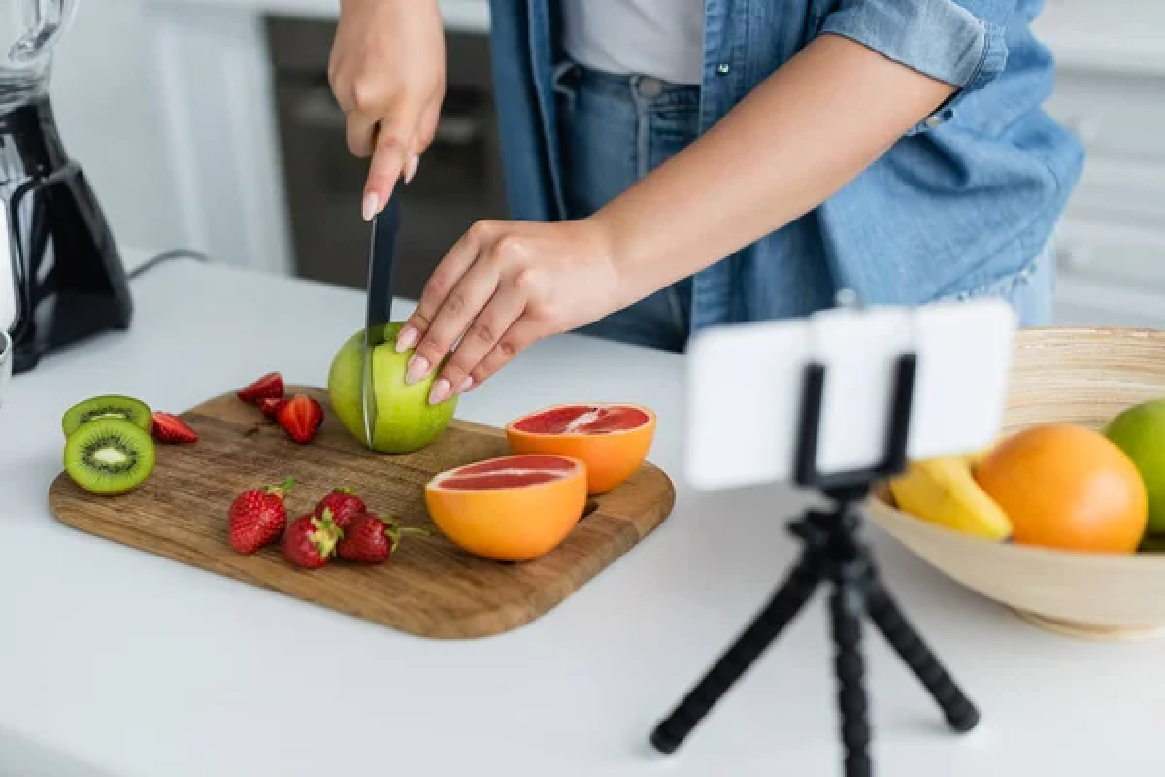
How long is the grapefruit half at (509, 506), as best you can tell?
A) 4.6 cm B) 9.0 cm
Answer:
B)
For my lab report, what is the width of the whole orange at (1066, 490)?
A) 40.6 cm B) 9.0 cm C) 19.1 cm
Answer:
B)
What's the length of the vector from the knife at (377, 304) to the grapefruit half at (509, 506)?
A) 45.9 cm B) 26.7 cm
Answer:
B)
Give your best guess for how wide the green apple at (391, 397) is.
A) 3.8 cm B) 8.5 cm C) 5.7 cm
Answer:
B)
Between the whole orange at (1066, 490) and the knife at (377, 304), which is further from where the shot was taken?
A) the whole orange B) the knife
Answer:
B)
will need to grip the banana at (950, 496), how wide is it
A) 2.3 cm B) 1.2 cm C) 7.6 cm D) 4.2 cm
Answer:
D)
